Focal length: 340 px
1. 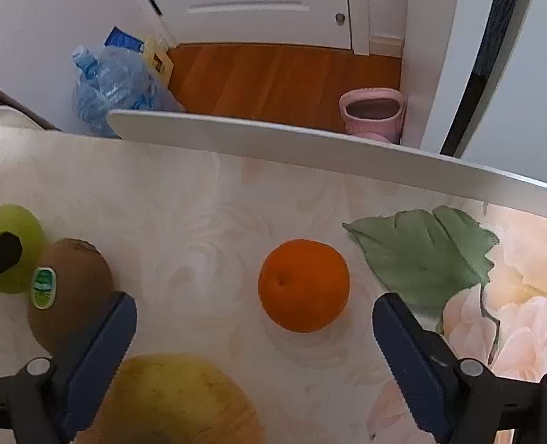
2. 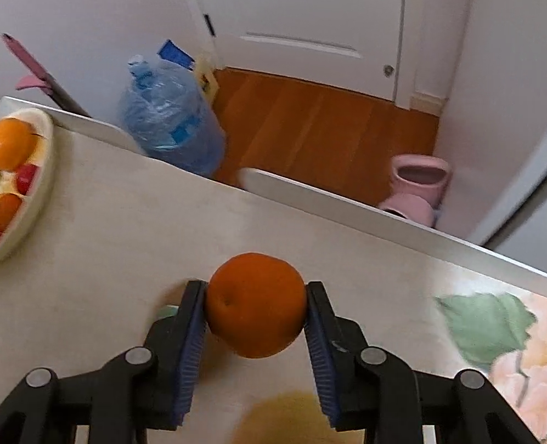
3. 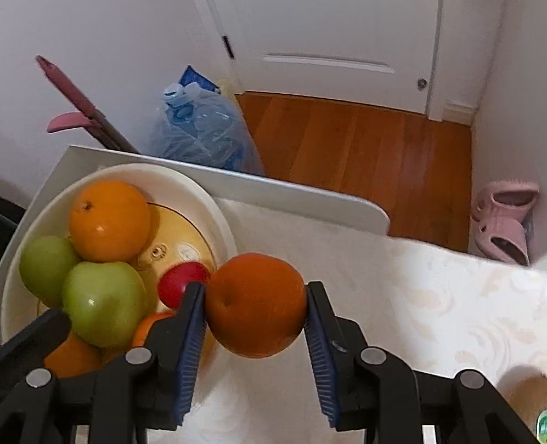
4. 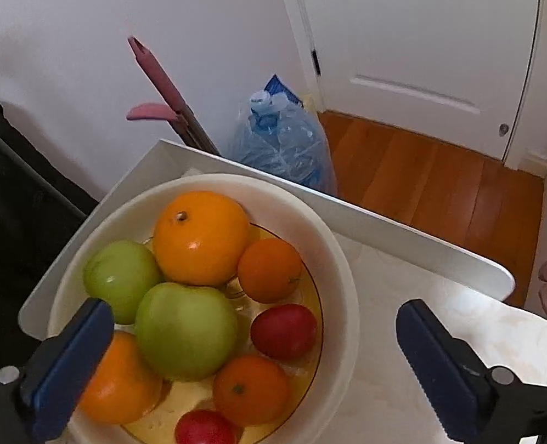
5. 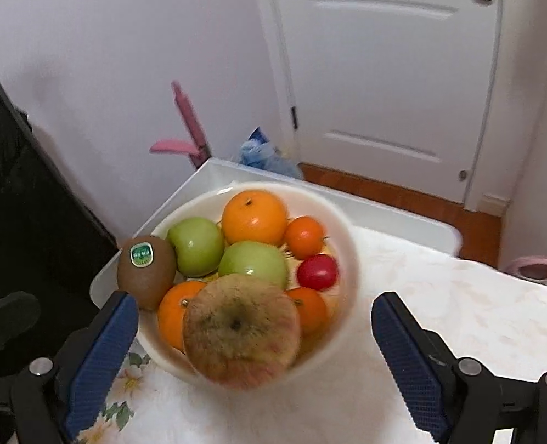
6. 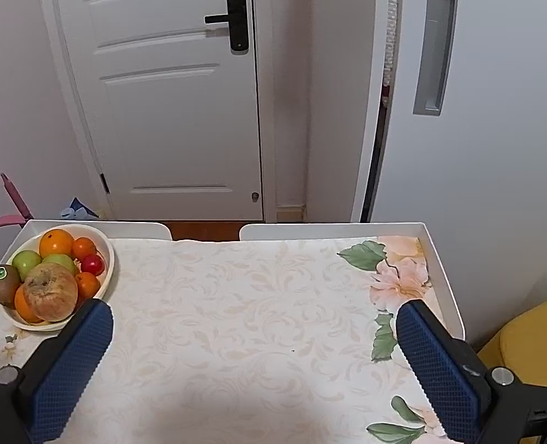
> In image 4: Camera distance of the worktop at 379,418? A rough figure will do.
About 15 centimetres.
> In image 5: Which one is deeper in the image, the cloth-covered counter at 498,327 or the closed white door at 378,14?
The closed white door, I'd say.
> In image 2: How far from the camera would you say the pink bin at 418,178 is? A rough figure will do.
Roughly 53 centimetres.
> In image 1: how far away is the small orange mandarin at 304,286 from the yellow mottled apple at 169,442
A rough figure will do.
Just about 7 centimetres.
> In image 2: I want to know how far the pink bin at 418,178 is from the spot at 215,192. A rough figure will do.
Around 41 centimetres, point to point.
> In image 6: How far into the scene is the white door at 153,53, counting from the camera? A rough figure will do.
Approximately 108 centimetres.
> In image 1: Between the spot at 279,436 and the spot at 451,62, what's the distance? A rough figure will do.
I'd say 21 centimetres.
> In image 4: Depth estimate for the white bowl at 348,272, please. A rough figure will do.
Approximately 17 centimetres.
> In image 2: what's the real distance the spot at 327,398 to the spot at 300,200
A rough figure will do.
That's roughly 14 centimetres.
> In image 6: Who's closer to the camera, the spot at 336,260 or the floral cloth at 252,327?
Going with the floral cloth at 252,327.
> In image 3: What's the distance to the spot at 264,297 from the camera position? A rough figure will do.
The spot at 264,297 sits about 10 centimetres away.
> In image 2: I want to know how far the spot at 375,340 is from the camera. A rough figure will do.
18 centimetres from the camera.
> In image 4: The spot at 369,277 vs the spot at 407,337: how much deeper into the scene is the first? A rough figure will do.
That's about 9 centimetres.
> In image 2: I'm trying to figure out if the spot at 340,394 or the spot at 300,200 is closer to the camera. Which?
Should be the spot at 340,394.
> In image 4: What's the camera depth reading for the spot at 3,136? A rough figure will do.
That's 39 centimetres.
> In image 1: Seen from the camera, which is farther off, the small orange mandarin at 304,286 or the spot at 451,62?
I'd go with the spot at 451,62.
